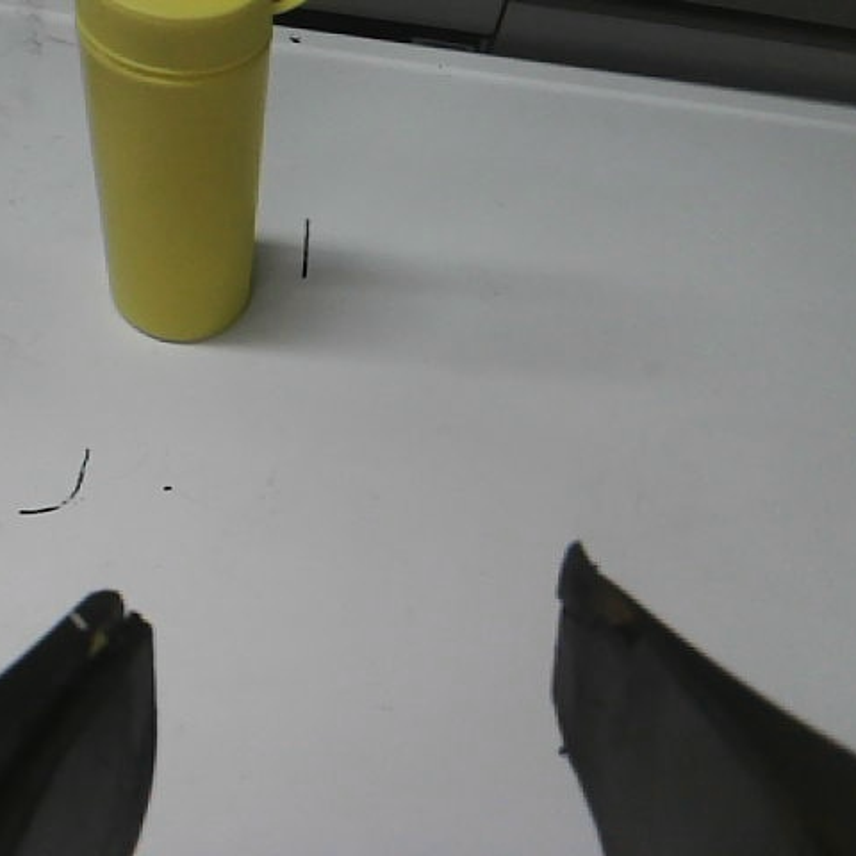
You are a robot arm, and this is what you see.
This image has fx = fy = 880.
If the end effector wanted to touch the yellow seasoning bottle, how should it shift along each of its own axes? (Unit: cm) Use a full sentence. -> Relative to the gripper's fingertips, the yellow seasoning bottle is positioned 5.2 centimeters to the left, 7.3 centimeters up and 19.1 centimeters forward.
